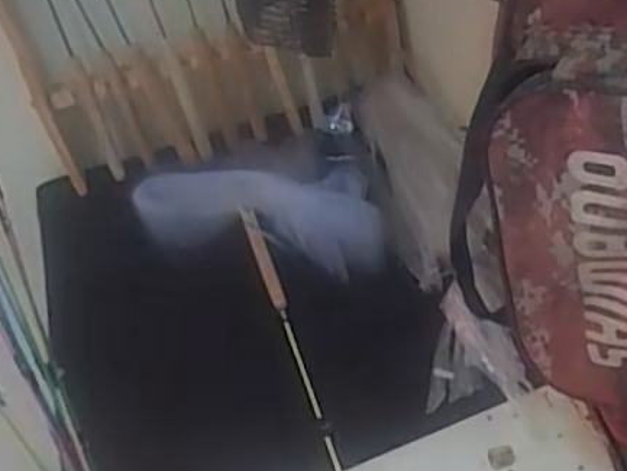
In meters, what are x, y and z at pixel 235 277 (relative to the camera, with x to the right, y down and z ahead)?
(-0.105, 0.061, 1.202)

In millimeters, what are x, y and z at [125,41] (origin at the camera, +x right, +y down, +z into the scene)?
(-230, -246, 1108)

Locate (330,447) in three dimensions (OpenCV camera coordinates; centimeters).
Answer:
(1.9, 20.8, 80.1)

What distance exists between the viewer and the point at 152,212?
3.541 feet

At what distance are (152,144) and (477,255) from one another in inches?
19.78

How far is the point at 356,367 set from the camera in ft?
2.91

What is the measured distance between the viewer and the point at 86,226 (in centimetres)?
122.0

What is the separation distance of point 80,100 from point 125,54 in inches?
3.29

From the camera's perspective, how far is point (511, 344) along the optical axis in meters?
0.80

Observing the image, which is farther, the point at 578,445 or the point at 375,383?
the point at 375,383

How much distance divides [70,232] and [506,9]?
3.022 feet

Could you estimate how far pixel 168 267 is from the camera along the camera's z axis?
1.23 metres

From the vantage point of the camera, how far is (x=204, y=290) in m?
1.23

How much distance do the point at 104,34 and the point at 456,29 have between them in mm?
478

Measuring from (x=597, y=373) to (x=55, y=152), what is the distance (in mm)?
882

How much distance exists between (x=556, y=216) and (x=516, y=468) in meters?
0.42

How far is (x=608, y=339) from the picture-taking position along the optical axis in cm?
43.5

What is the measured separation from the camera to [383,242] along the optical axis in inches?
38.30

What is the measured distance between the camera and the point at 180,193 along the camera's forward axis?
1.05m
